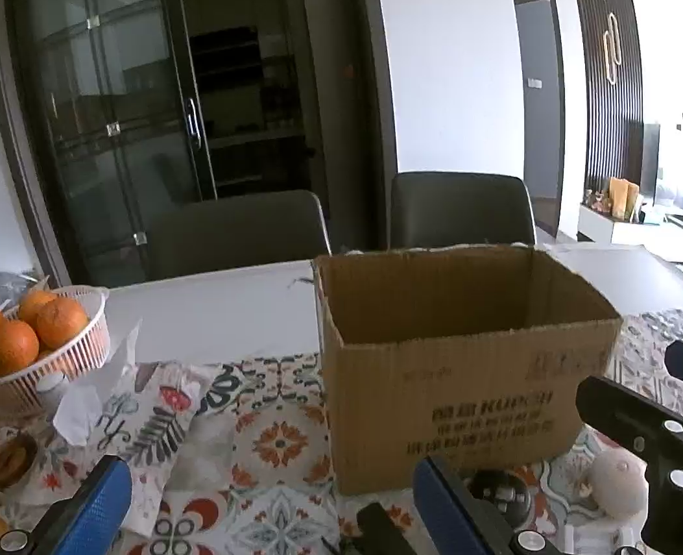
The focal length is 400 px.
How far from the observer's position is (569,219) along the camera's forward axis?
2.800 meters

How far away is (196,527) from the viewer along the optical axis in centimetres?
26.4

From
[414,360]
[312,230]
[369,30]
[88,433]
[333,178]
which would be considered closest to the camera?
[414,360]

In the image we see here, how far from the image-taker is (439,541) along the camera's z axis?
0.280 feet

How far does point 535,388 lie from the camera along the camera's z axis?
261mm

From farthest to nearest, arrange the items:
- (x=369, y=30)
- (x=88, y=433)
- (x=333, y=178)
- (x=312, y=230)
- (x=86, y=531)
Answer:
(x=333, y=178), (x=369, y=30), (x=312, y=230), (x=88, y=433), (x=86, y=531)

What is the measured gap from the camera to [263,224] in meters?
0.779

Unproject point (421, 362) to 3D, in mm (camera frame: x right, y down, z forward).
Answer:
(50, 50, 236)

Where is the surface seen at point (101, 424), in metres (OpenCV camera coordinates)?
(-0.205, 0.122, 0.280)

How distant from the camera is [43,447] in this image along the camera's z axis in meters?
0.304

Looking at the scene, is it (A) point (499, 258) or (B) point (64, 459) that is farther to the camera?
(A) point (499, 258)

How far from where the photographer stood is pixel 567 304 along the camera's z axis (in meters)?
0.334

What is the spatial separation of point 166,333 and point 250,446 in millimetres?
271

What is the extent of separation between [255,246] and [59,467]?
0.575 m

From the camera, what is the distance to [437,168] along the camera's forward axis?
1.572m

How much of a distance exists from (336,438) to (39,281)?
5.813 feet

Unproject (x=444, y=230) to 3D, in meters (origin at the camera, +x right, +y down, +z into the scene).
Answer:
(0.251, -0.120, 0.948)

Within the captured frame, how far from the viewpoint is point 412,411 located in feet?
0.830

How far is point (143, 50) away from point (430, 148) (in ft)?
3.920

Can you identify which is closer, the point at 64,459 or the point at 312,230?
the point at 64,459

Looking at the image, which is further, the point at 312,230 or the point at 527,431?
the point at 312,230

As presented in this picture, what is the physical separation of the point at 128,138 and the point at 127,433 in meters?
1.500

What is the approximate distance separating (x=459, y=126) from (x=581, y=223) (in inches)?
66.42
